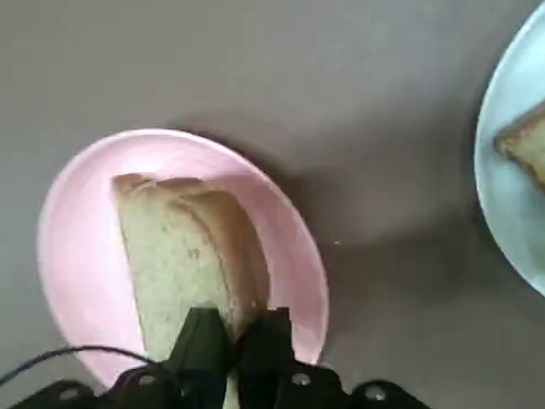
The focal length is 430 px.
Of the two, the white plate located at <514, 174> and the pink plate located at <74, 245>, the one nearest the camera is the white plate.
Of the two, the spot at pixel <87, 151> and the spot at pixel <405, 56>, the one nearest the camera is the spot at pixel <405, 56>.
Of the two, the spot at pixel <64, 80> and the spot at pixel <497, 125>, the one nearest the camera is the spot at pixel <497, 125>.
